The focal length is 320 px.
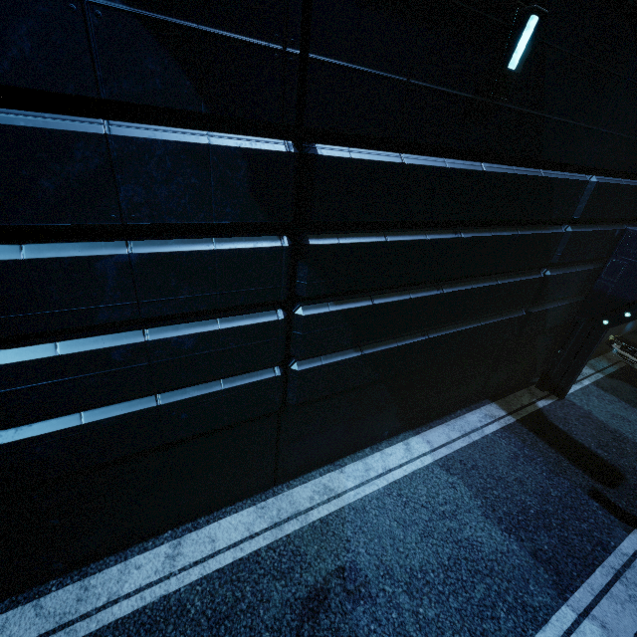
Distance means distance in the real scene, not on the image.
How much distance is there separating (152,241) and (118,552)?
5.11 metres

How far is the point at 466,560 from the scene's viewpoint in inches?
214

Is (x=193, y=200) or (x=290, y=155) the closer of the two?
(x=193, y=200)

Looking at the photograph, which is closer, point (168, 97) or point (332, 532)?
point (168, 97)

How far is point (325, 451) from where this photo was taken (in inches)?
254

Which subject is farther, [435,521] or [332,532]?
[435,521]

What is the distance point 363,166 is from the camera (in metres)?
3.58

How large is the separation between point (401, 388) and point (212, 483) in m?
3.97

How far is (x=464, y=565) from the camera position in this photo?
17.6ft

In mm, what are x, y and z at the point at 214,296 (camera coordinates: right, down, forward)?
(-1137, -245, 3480)

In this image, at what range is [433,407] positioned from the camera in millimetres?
7805

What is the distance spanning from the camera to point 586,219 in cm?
660

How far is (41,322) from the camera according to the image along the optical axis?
283 cm

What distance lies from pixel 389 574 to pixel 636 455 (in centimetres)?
735

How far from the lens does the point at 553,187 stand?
5.47 metres

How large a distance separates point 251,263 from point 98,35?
2.06 m

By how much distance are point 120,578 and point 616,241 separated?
12.0 metres

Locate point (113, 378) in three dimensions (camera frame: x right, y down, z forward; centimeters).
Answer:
(-218, 64, 339)

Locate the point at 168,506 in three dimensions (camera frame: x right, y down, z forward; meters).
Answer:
(-2.37, 2.97, 5.04)

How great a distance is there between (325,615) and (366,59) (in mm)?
7111

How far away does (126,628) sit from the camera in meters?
4.29

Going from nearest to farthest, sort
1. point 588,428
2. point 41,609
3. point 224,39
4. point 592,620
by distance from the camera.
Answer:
point 224,39, point 41,609, point 592,620, point 588,428

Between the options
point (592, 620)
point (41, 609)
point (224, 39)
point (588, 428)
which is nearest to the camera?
point (224, 39)
